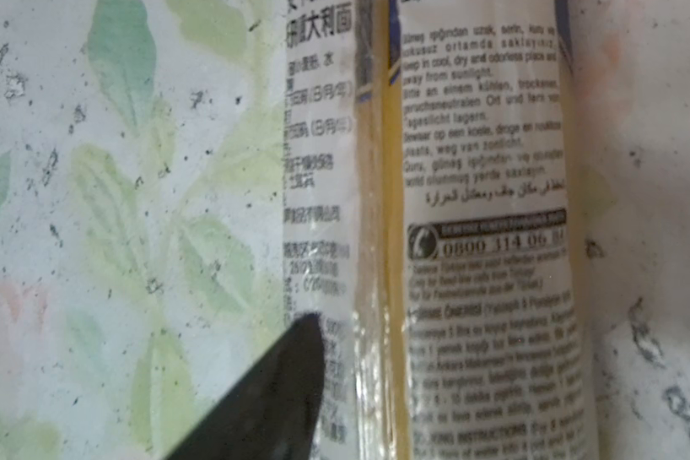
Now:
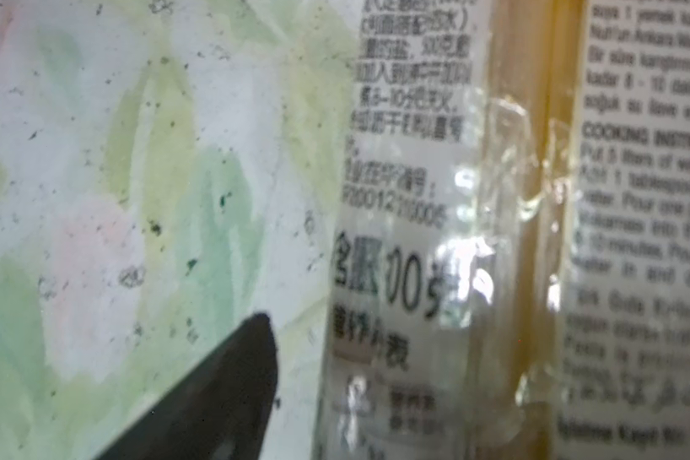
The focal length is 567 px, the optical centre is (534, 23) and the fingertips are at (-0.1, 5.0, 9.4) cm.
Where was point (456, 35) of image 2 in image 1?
[337, 361]
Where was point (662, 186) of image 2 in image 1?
out of view
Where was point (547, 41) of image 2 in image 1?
[385, 376]
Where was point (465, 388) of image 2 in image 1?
out of view
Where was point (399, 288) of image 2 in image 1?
out of view
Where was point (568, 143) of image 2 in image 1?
[406, 447]
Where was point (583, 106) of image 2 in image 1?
[411, 422]
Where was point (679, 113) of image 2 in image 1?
[472, 417]
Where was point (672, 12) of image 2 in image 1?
[460, 344]
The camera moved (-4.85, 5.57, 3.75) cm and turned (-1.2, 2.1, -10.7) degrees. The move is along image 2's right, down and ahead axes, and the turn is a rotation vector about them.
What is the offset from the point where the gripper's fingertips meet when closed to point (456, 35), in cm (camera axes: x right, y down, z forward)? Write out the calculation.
Same point in image 1: (337, 361)
Lens distortion: small, but non-square pixels can throw off triangulation
Depth ~ 8.8 cm
Right of the camera = (x - centre x) * depth / focal length = (456 - 534) * 8.8 / 567 = -1.2 cm
Down from the camera = (y - centre y) * depth / focal length = (35 - 23) * 8.8 / 567 = 0.2 cm
From the fingertips = (right, down, depth) - fingertips = (-1.2, 0.2, 8.8) - (-0.1, 5.0, 9.4) = (-1.1, -4.8, -0.6) cm
Between the fingers? no
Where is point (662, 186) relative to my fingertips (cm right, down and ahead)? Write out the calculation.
Same point in image 1: out of view, so can't triangulate
Depth ~ 7.5 cm
Right of the camera = (x - centre x) * depth / focal length = (662 - 534) * 7.5 / 567 = 1.7 cm
Down from the camera = (y - centre y) * depth / focal length = (186 - 23) * 7.5 / 567 = 2.2 cm
From the fingertips = (right, down, depth) - fingertips = (1.7, 2.2, 7.5) - (-0.1, 5.0, 9.4) = (1.8, -2.8, -1.9) cm
Between the fingers? no
